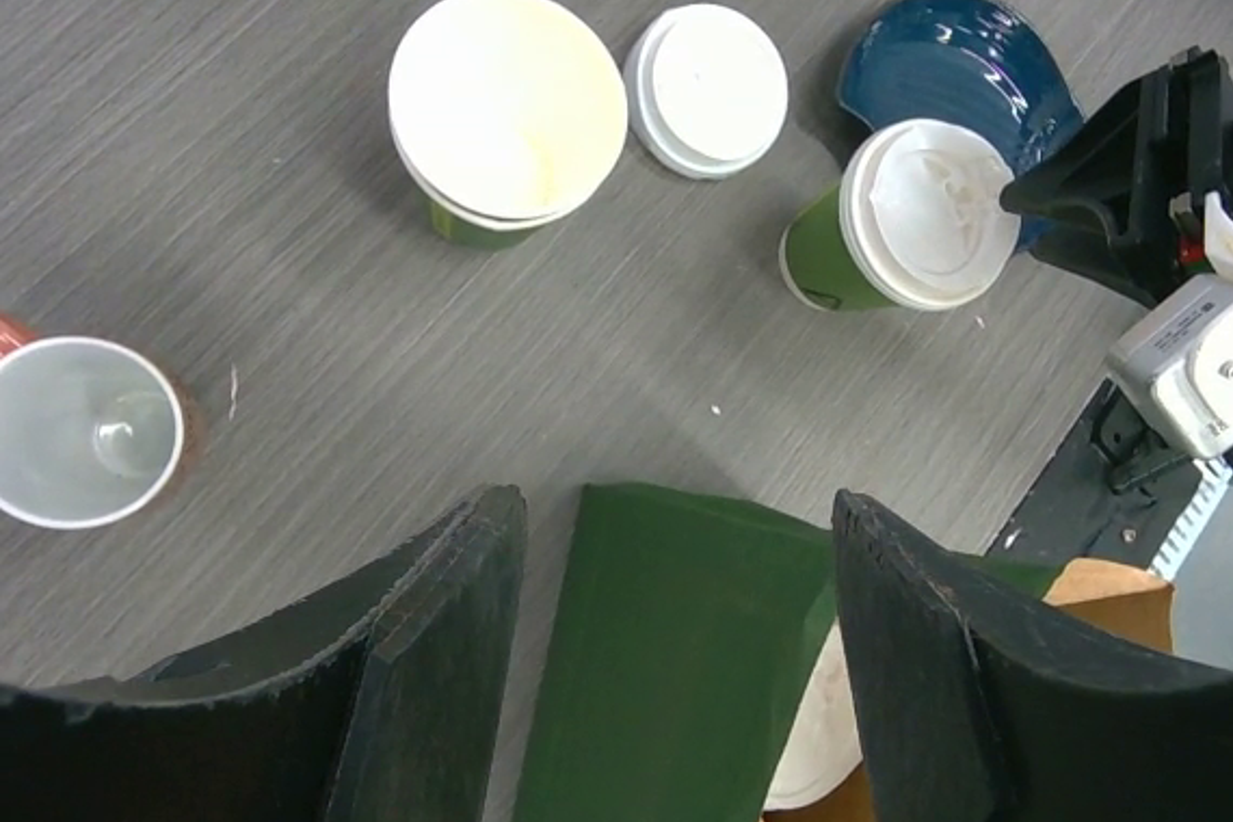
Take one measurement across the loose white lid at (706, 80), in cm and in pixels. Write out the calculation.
True span ≈ 9.0 cm
Opposite edges: (706, 5), (706, 178)
Apparent span = 178 - 5 = 173 px
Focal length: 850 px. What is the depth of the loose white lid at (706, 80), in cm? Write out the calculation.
Depth = focal length × true span / apparent span = 850 × 9.0 / 173 = 44.2 cm
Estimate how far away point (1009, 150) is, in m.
0.534
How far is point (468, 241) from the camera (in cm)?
40.7
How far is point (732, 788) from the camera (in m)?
0.200
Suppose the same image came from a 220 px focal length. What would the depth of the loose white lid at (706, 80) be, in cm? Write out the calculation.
Depth = focal length × true span / apparent span = 220 × 9.0 / 173 = 11.4 cm
